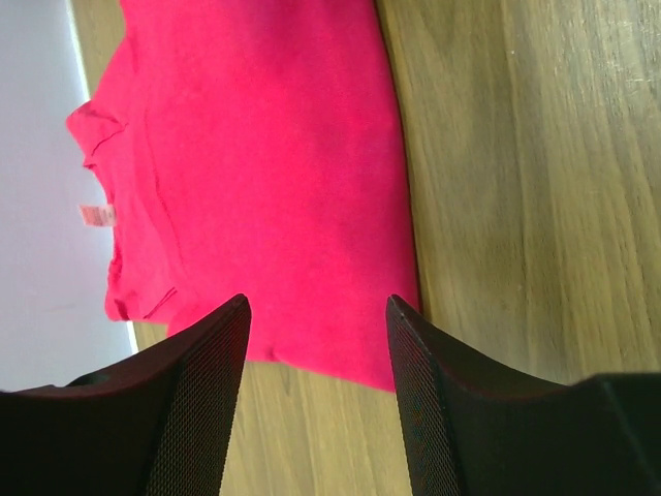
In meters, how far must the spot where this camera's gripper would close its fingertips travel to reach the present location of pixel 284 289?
0.096

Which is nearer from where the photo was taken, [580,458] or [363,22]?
[580,458]

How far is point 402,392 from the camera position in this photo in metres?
0.117

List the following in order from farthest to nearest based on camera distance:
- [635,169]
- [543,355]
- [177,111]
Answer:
1. [177,111]
2. [543,355]
3. [635,169]

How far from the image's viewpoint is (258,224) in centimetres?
25.1

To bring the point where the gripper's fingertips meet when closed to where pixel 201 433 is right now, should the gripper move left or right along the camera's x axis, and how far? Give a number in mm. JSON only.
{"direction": "left", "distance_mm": 25}

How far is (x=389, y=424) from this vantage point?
0.205 metres

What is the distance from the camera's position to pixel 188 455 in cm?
8.7

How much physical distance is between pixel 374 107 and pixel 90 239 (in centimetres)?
44.9

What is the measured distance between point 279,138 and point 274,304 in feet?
0.323

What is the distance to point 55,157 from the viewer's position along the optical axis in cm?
47.2

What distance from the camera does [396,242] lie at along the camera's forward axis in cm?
17.8

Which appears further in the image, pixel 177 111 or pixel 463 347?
pixel 177 111

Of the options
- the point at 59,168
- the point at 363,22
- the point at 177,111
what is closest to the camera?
the point at 363,22

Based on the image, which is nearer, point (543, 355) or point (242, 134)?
point (543, 355)

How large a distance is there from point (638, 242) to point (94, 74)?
522mm

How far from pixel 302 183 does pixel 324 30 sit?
75 mm

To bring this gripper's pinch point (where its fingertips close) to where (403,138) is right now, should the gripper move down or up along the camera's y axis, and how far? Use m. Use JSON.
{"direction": "up", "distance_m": 0.068}

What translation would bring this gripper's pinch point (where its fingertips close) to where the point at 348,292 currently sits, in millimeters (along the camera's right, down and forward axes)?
(14, 2, 57)

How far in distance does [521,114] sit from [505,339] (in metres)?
0.083

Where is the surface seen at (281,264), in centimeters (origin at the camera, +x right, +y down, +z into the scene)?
(-3.1, 0.7, 24.2)

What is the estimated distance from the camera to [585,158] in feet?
0.415

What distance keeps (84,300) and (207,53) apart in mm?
368

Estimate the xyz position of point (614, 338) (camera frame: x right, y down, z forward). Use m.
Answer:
(0.090, 0.027, 0.128)

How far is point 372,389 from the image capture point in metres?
0.211

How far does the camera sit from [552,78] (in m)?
0.129

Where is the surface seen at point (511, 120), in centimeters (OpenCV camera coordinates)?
(6.2, -4.6, 14.0)
